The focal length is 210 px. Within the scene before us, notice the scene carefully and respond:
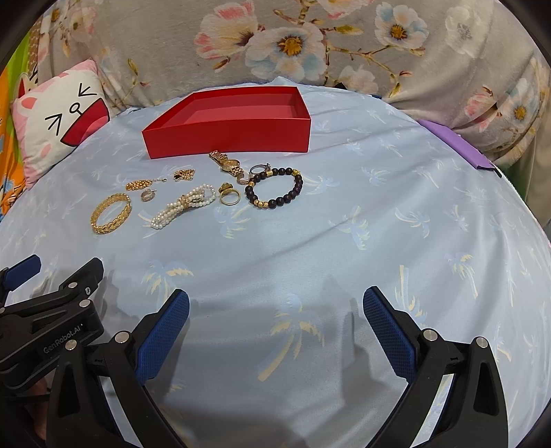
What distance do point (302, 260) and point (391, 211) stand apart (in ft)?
0.373

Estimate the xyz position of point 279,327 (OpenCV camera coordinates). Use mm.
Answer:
(2, 62, 119)

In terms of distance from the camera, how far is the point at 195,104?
42.3 centimetres

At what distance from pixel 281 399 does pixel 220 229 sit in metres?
0.137

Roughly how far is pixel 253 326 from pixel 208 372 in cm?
4.1

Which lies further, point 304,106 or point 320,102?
point 320,102

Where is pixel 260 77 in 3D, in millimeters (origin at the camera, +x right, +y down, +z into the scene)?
(-45, -427, 516)

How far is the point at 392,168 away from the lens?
266mm

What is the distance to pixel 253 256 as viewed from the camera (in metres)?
0.158

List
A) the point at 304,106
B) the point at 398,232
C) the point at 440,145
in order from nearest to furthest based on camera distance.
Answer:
the point at 398,232, the point at 304,106, the point at 440,145

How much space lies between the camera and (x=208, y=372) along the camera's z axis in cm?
9.6

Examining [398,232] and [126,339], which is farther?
[398,232]

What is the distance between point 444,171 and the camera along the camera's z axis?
280 mm

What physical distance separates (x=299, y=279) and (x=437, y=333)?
0.319 feet

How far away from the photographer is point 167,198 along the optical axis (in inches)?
8.25

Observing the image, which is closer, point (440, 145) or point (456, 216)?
point (456, 216)

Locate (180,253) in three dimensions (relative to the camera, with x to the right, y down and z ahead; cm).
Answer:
(-7.6, 2.3, 15.8)

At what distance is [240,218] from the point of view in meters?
0.187

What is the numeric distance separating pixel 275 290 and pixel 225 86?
62.4 cm

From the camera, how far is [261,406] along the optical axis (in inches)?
3.30

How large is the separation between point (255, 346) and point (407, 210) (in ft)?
0.644

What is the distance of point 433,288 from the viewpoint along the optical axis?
13.3 centimetres

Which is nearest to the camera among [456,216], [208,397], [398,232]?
[208,397]
